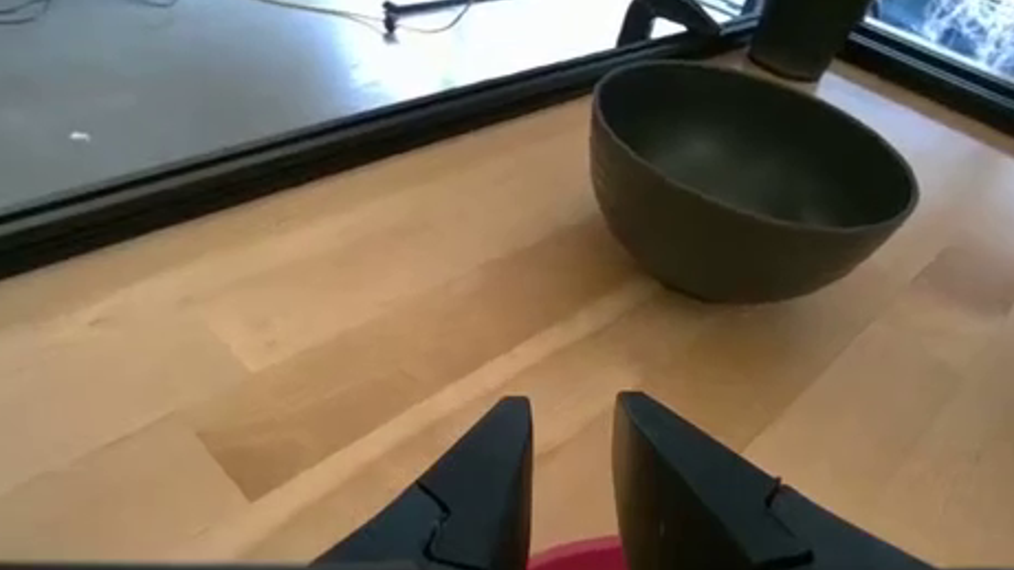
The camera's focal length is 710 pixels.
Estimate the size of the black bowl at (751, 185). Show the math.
Actual size ≈ 12.7 cm
Edge pixels: (590, 142), (882, 239)
Apparent size = sqrt((882 - 590)^2 + (239 - 142)^2) = 308 px
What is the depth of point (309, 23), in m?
2.505
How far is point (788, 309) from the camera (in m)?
0.359
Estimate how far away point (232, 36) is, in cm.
231.8
